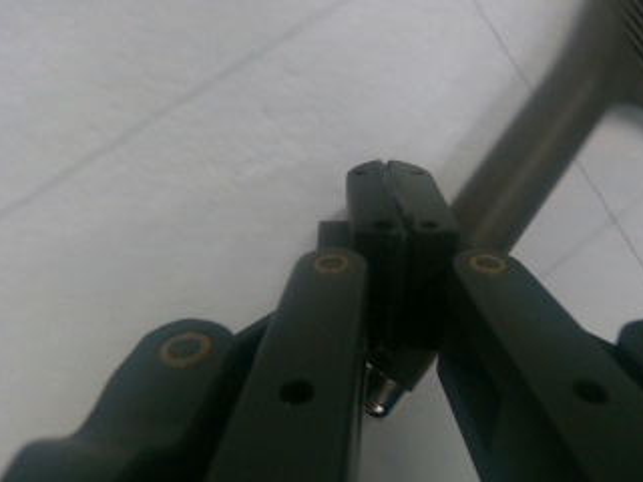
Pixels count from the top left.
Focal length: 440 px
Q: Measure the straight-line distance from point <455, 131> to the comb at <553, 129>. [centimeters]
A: 2.7cm
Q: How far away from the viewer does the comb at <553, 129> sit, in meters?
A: 0.115m
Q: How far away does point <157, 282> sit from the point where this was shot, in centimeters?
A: 11.2cm
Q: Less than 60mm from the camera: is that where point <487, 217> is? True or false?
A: False
